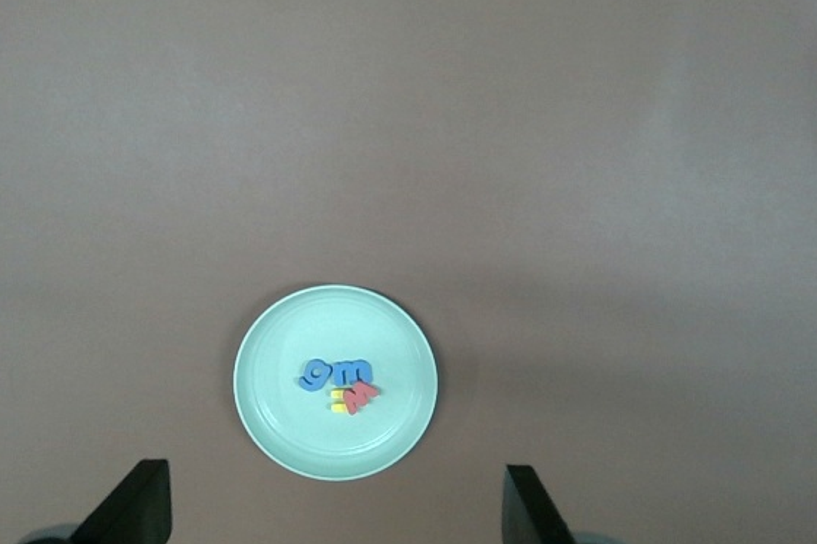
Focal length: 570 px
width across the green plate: 197 mm
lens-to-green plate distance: 582 mm
